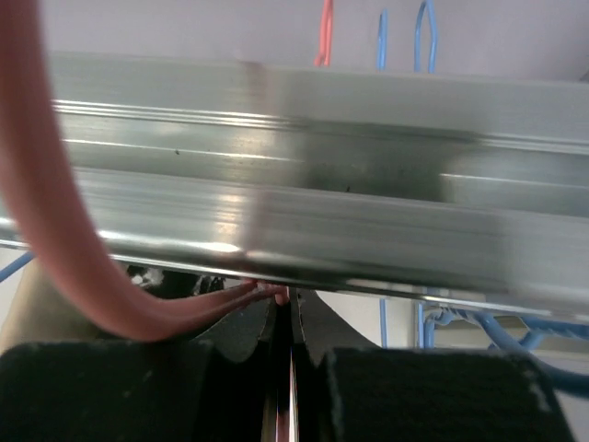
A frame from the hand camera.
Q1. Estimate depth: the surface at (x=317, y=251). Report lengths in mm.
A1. Maybe 69 millimetres.

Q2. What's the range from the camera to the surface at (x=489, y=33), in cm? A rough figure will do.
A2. Approximately 37 centimetres.

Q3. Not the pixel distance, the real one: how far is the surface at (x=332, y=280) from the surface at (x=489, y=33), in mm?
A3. Somewhere around 416 millimetres.

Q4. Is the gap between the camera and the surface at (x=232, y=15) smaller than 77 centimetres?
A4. yes

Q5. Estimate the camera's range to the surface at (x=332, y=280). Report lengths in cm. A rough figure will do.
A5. 7 centimetres, roughly.

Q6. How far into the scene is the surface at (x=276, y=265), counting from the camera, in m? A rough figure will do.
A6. It's 0.07 metres away.

